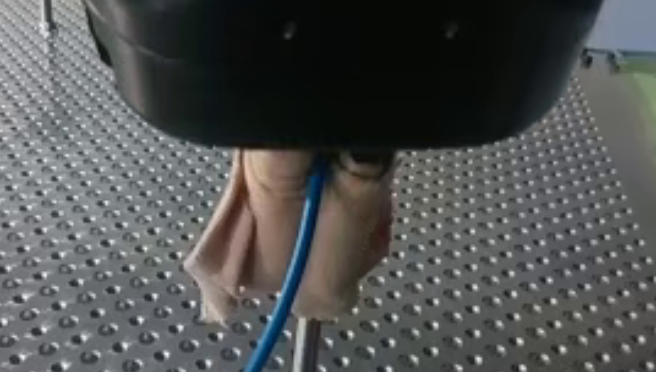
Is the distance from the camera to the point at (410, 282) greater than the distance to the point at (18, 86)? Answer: No.
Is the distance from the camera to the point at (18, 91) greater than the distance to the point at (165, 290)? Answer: Yes.
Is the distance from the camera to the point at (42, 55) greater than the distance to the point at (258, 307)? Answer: Yes.
